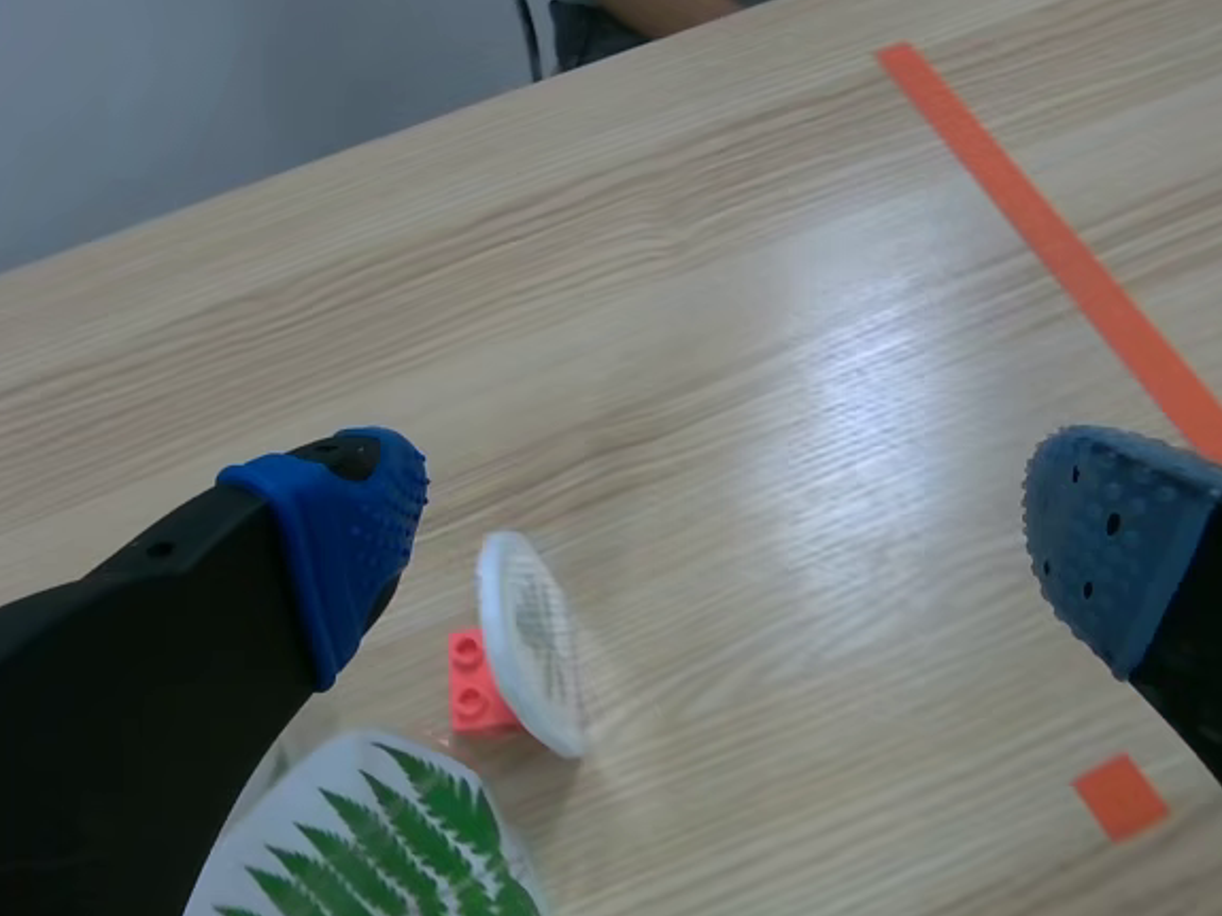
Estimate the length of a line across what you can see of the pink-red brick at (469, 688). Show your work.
Physical span ≈ 3.3 cm
Edges: (448, 639), (489, 735)
Apparent span = sqrt((489 - 448)^2 + (735 - 639)^2) = 104 px
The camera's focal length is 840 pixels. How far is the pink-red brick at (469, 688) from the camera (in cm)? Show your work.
Depth = focal length * physical span / apparent span = 840 * 3.3 / 104 = 26.7 cm
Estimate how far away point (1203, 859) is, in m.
0.238
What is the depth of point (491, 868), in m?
0.246
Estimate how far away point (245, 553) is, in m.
0.082
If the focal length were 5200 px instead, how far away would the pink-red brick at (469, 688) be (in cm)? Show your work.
Depth = focal length * physical span / apparent span = 5200 * 3.3 / 104 = 165.0 cm
